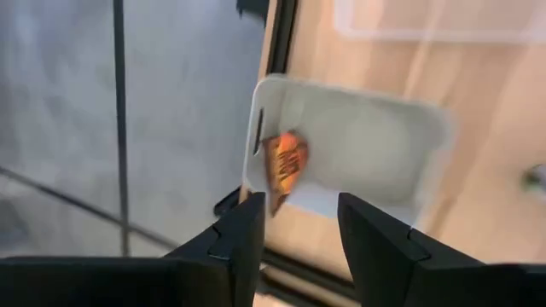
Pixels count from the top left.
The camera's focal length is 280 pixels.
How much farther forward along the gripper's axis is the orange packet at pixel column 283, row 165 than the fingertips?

Approx. 190 mm.

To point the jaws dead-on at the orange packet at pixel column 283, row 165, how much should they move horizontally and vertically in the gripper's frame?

2 mm to the left and 59 mm down.

